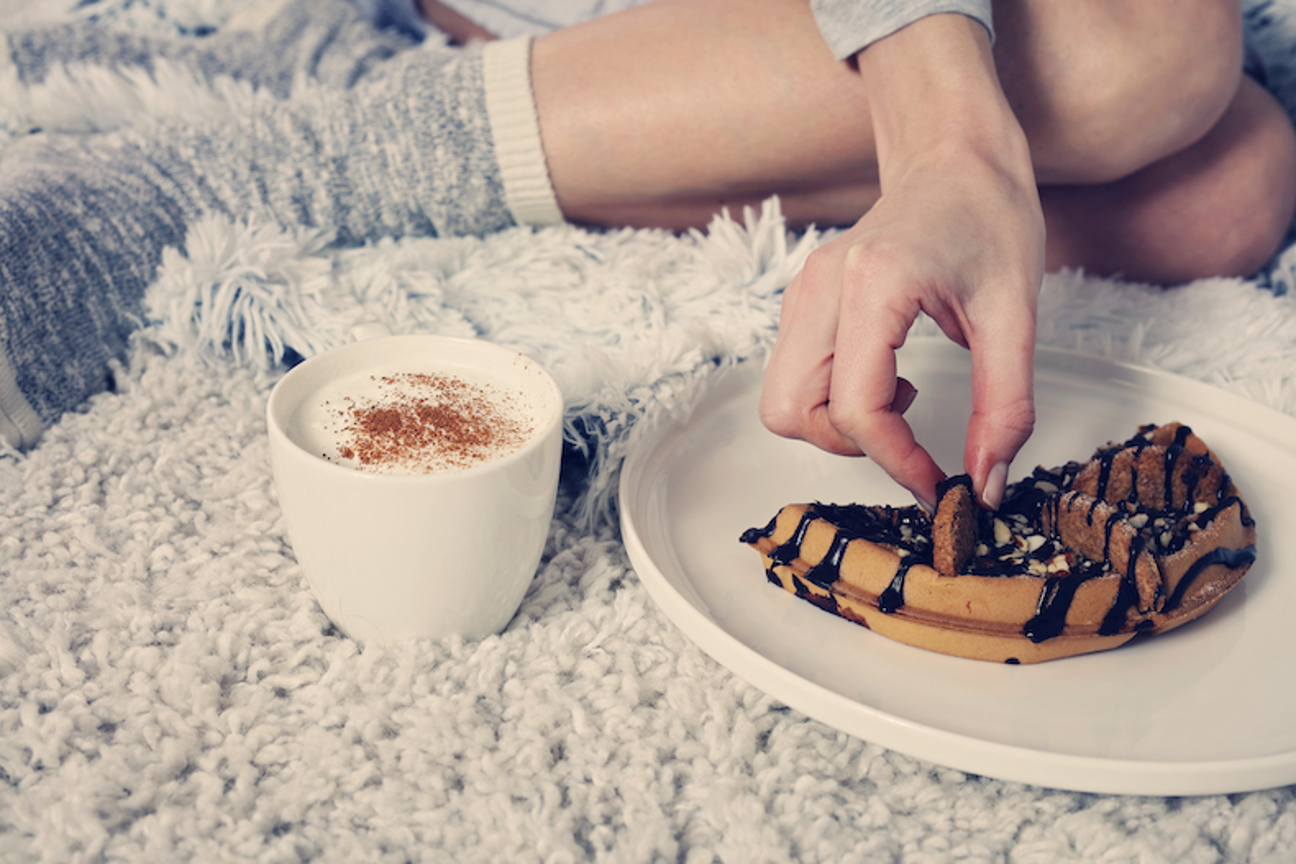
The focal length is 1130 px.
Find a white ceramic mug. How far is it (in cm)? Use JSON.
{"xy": [417, 517], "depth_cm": 32.8}
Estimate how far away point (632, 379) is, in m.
0.461
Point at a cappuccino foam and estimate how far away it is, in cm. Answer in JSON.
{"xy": [414, 422], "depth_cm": 34.6}
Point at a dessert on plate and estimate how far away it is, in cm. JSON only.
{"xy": [1032, 556], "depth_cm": 37.4}
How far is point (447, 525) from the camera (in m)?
0.333
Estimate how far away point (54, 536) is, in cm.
41.3
